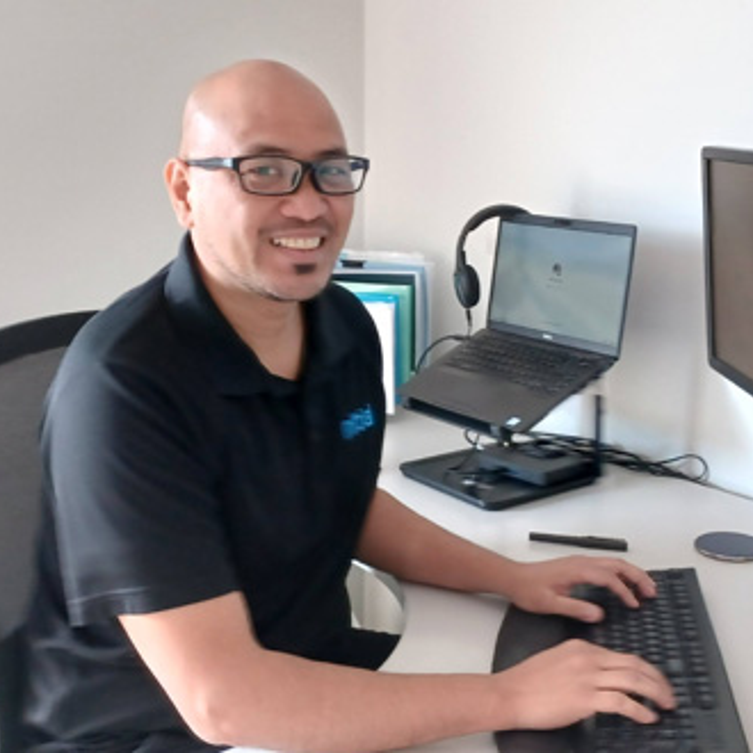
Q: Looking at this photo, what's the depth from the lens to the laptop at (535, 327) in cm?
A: 195
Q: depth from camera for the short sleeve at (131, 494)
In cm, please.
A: 126
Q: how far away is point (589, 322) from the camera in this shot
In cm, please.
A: 187
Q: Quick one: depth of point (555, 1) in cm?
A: 195
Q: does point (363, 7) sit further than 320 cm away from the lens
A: no
